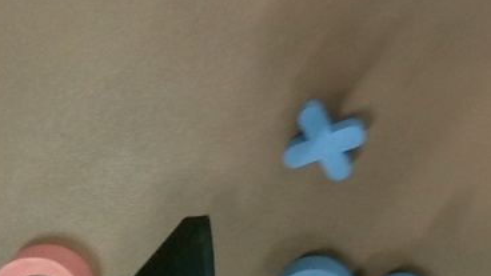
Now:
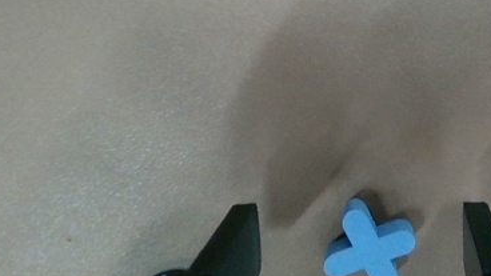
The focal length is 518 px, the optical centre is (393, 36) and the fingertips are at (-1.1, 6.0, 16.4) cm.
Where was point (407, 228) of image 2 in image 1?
[358, 125]
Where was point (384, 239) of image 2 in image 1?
[336, 134]
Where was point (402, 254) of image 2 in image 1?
[352, 147]
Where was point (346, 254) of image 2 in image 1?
[303, 146]
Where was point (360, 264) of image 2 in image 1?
[315, 156]
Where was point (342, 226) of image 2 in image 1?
[299, 122]
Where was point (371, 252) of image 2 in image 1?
[325, 145]
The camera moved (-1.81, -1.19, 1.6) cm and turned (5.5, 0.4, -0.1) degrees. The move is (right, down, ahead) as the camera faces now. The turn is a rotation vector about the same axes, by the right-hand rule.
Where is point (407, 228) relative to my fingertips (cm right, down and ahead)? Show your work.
Same point in image 1: (358, 125)
Lens distortion: small
With the camera's turn undone = (358, 125) rotated by (-5.5, -0.4, 0.1) degrees = (353, 177)
Disparity in x = 353 - 407 = -54 px
Pixels from centre = 353 - 393 = -40 px
Depth = (focal length * move right - pixels from centre * move ahead) / disparity = (518 * (-1.81) - (-40) * 1.6) / (-54) = (-937.58 - (-64)) / (-54) = -873.58 / (-54) = 16.2 cm
Right of the camera = (x - centre x) * depth / focal length = (407 - 393) * 16.2 / 518 = 0.4 cm
Down from the camera = (y - centre y) * depth / focal length = (228 - 36) * 16.2 / 518 = 6.0 cm
From the fingertips = (right, down, depth) - fingertips = (0.4, 6.0, 16.2) - (-1.1, 6.0, 16.4) = (1.5, 0.0, -0.2) cm
Between the fingers? yes
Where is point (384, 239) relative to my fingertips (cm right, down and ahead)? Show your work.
Same point in image 1: (336, 134)
Lens distortion: small
With the camera's turn undone = (336, 134) rotated by (-5.5, -0.4, 0.1) degrees = (331, 187)
Disparity in x = 331 - 384 = -53 px
Pixels from centre = 331 - 393 = -62 px
Depth = (focal length * move right - pixels from centre * move ahead) / disparity = (518 * (-1.81) - (-62) * 1.6) / (-53) = (-937.58 - (-99.2)) / (-53) = -838.38 / (-53) = 15.8 cm
Right of the camera = (x - centre x) * depth / focal length = (384 - 393) * 15.8 / 518 = -0.3 cm
Down from the camera = (y - centre y) * depth / focal length = (239 - 36) * 15.8 / 518 = 6.2 cm
From the fingertips = (right, down, depth) - fingertips = (-0.3, 6.2, 15.8) - (-1.1, 6.0, 16.4) = (0.8, 0.2, -0.6) cm
Between the fingers? yes
